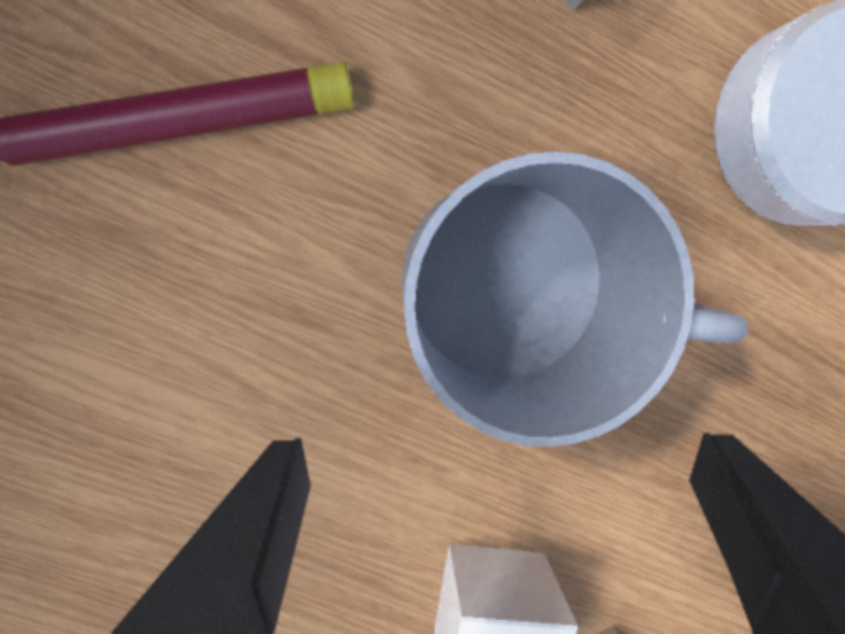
[INFO] the can at pixel x=835, y=115 z-depth: 22 cm
[INFO] the marker at pixel x=161, y=115 approach depth from the gripper tips: 14 cm
[INFO] nearer to end effector the surface at x=146, y=545 vs the block at pixel x=500, y=594: the block at pixel x=500, y=594
[INFO] lateral move to align with the marker at pixel x=161, y=115: left by 11 cm
[INFO] gripper lateral delta to the can at pixel x=835, y=115: right by 14 cm
[INFO] the mug at pixel x=551, y=298 offset from gripper (L/R): right by 3 cm
[INFO] the surface at x=73, y=13 left/right of gripper: left
